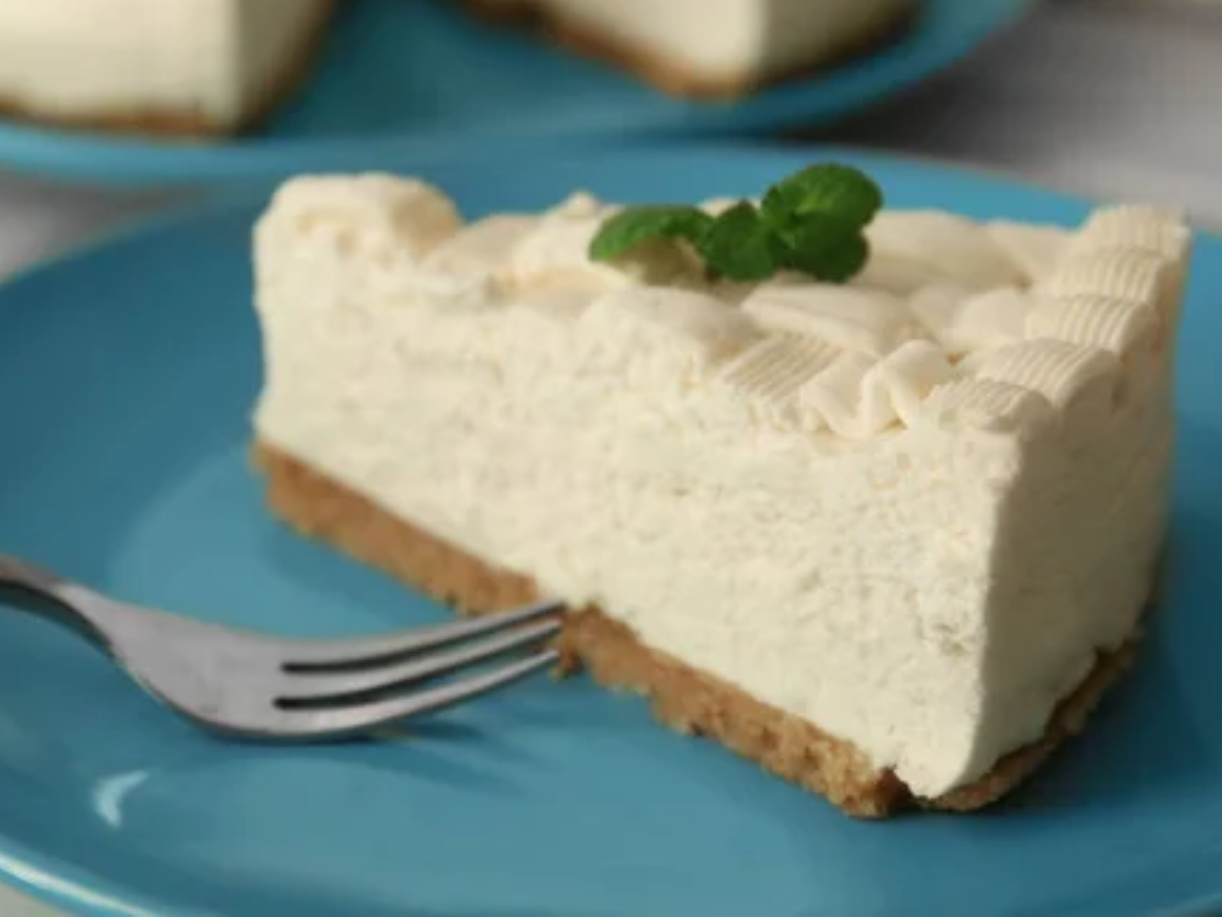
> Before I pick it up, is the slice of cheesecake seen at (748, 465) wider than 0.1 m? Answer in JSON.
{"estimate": false}
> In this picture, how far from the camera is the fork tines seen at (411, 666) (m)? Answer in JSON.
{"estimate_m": 0.387}
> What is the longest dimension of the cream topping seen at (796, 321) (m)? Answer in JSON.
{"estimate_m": 0.098}
